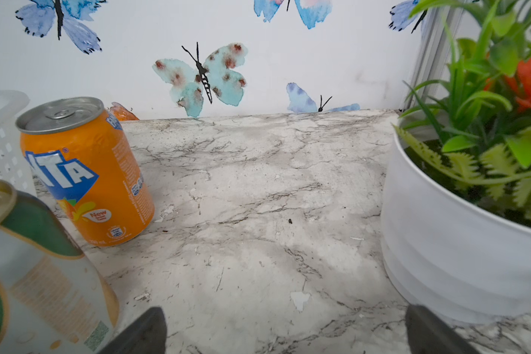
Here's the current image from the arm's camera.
Depth reading at the can at column 20, row 304 in inches?

5

Relative to my gripper, is the can at column 20, row 304 on the left or the right?

left

